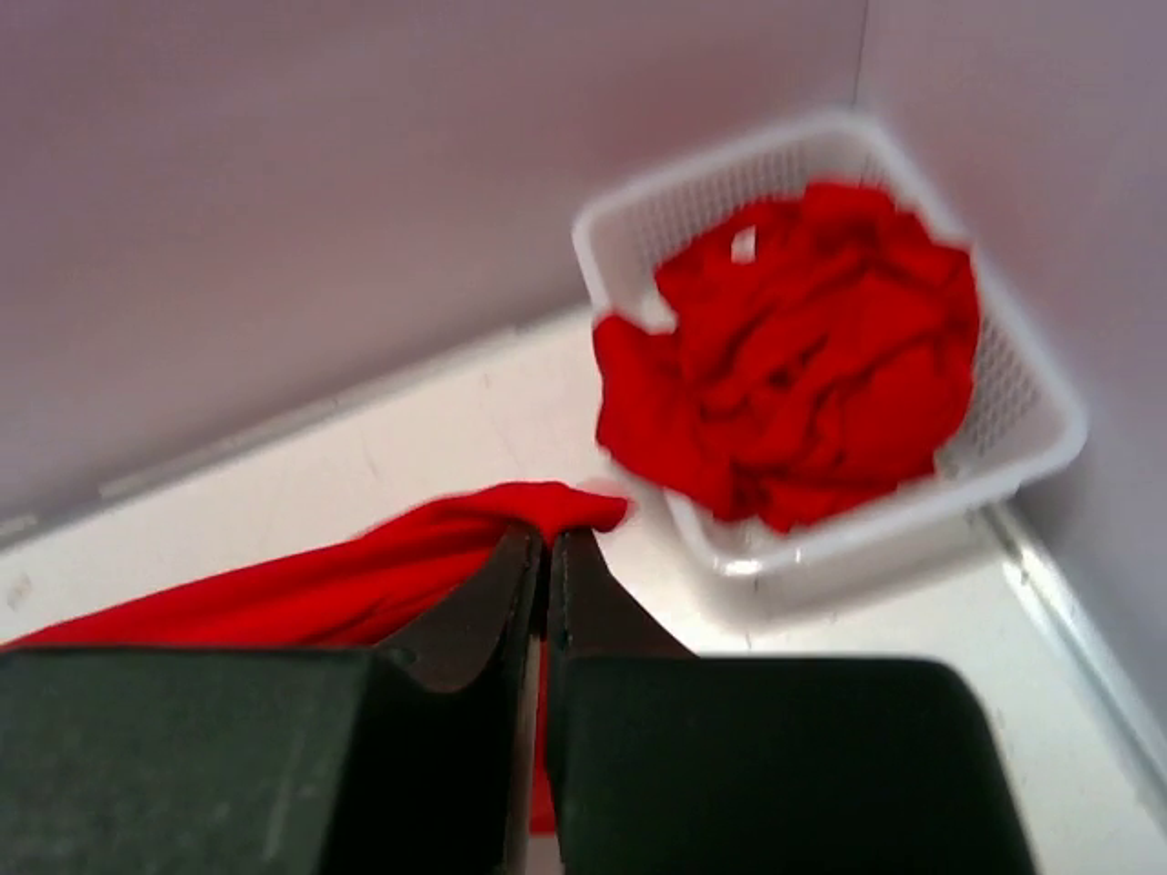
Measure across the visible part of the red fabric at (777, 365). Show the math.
Actual span ~ 28.1 cm
Edges: (597, 434), (974, 290)
Apparent span = sqrt((974 - 597)**2 + (434 - 290)**2) = 404 px
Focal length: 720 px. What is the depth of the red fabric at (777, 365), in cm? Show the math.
Depth = focal length * actual span / apparent span = 720 * 28.1 / 404 = 50.1 cm
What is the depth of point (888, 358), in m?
0.481
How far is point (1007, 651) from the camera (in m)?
0.490
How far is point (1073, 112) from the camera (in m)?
0.378
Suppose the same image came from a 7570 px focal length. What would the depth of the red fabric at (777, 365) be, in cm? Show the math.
Depth = focal length * actual span / apparent span = 7570 * 28.1 / 404 = 526.5 cm
